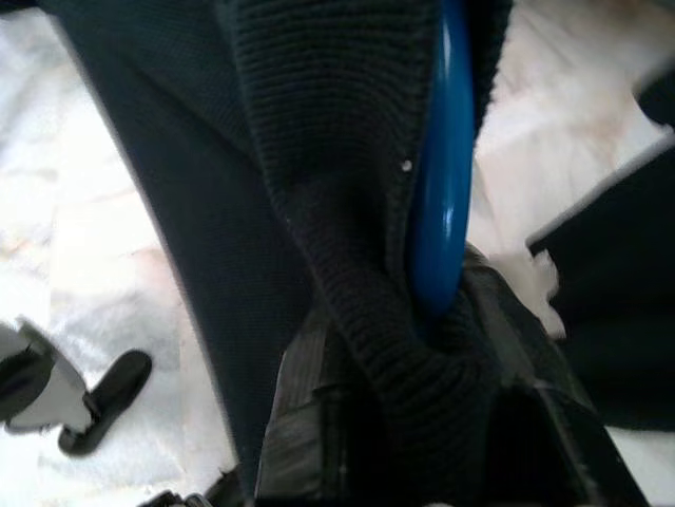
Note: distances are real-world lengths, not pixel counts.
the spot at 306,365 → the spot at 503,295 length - 33 mm.
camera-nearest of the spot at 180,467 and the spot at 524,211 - The spot at 180,467.
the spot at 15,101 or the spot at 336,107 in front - The spot at 336,107.
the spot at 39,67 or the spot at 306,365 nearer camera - The spot at 306,365.
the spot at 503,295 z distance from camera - 68 mm.
